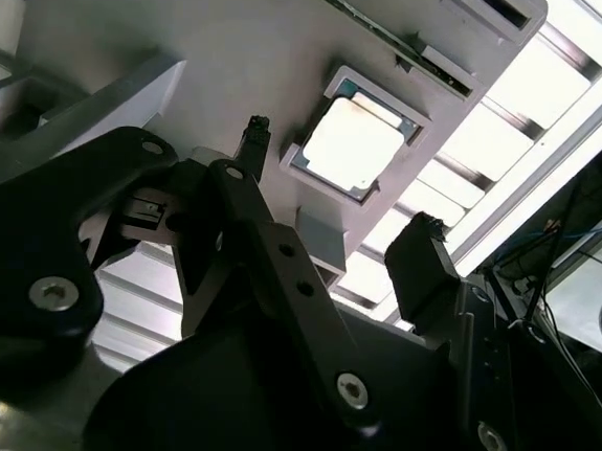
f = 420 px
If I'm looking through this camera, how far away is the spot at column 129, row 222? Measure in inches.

3.8 in

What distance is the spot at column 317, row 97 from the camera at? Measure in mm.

218 mm

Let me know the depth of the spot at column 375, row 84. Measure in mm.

212 mm

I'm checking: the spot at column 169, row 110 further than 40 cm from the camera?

no

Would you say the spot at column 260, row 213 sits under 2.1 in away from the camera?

no

